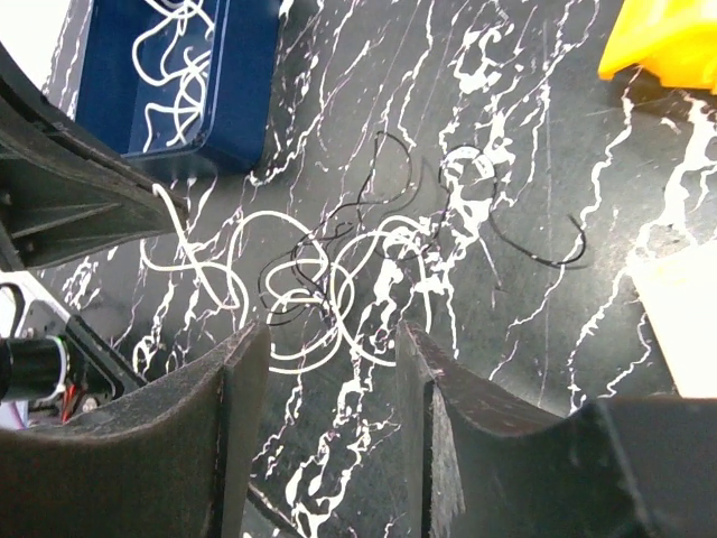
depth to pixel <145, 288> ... 45 cm
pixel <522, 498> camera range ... 5 cm
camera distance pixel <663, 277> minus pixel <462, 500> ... 17 cm
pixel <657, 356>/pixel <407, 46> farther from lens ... Pixel <407, 46>
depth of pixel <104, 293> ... 48 cm
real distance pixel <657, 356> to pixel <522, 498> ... 22 cm
